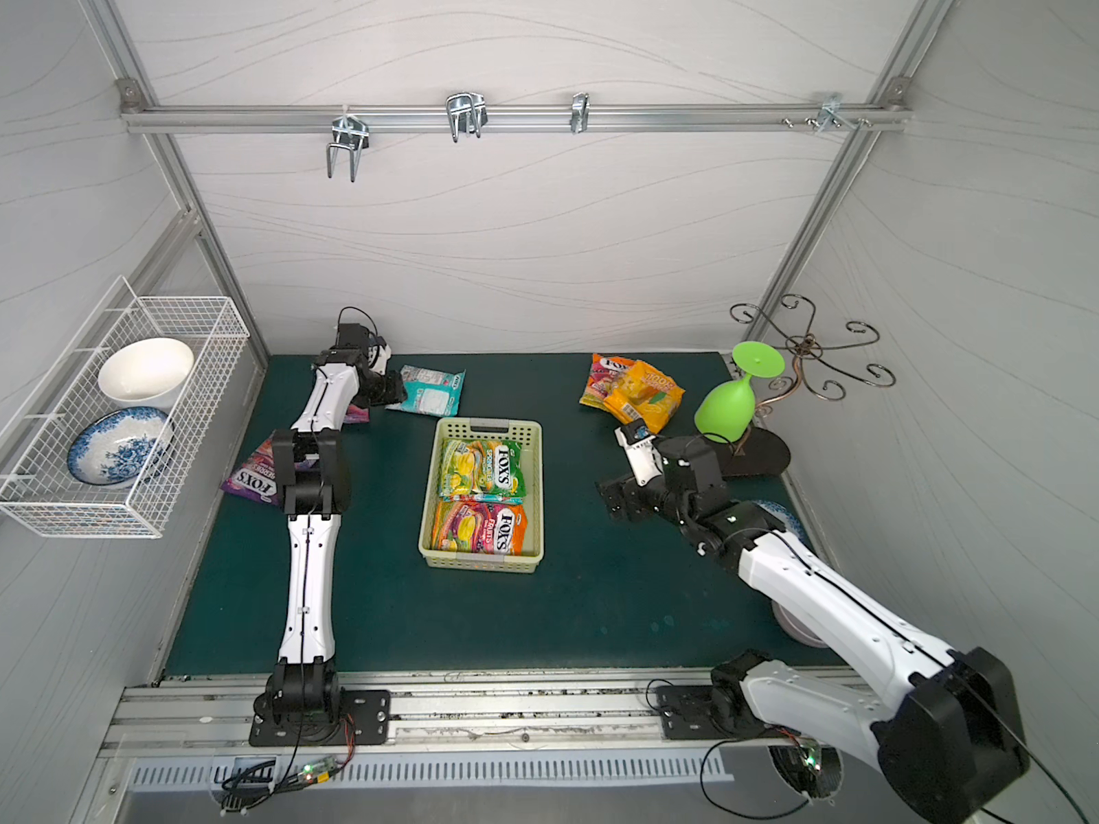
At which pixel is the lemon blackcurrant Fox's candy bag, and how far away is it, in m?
(491, 527), 0.930 m
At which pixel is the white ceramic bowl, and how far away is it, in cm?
(134, 372), 78.6 cm
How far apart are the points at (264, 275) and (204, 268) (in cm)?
11.5
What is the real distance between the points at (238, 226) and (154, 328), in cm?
30.4
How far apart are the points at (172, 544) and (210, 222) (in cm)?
61.2
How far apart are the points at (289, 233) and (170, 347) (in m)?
0.394
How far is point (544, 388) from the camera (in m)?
1.180
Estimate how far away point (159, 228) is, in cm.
88.9
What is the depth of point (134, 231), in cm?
81.8
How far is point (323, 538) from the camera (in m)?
0.701
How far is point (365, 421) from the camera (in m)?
1.110
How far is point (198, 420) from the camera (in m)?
0.687
